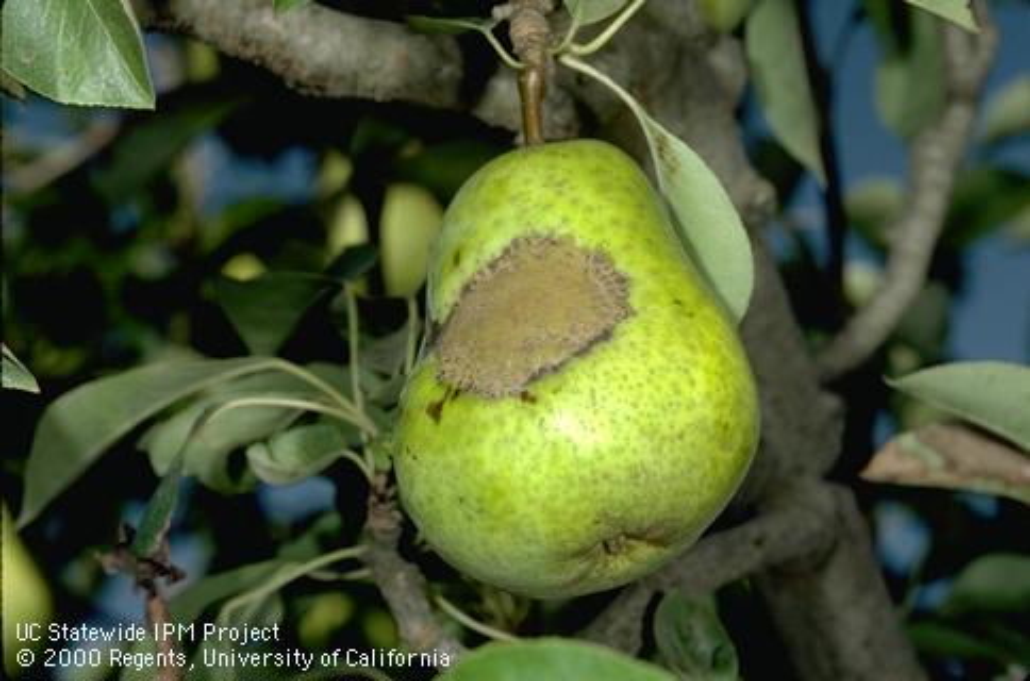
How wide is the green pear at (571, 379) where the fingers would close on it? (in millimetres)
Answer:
61 mm
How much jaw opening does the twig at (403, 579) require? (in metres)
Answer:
0.009 m
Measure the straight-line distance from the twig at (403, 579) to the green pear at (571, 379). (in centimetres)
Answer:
10.9 cm
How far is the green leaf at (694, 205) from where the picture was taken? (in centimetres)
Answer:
52.8 cm
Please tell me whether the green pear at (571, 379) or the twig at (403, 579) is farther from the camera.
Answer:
the twig
